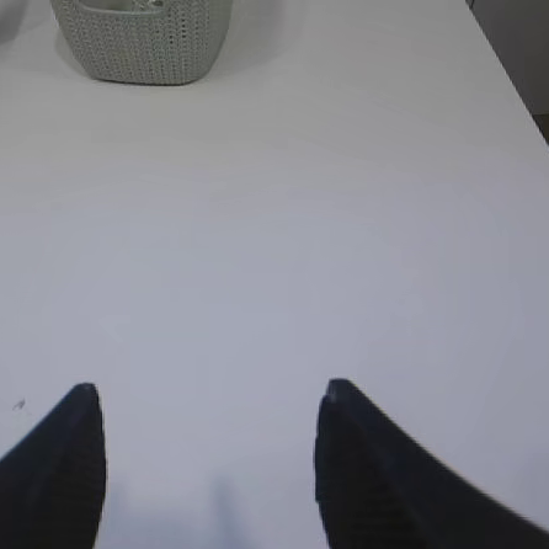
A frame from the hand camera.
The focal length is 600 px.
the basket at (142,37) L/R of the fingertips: Left
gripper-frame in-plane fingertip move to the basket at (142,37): Left by 44 millimeters, then up by 42 millimeters
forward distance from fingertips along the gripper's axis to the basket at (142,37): 441 millimeters
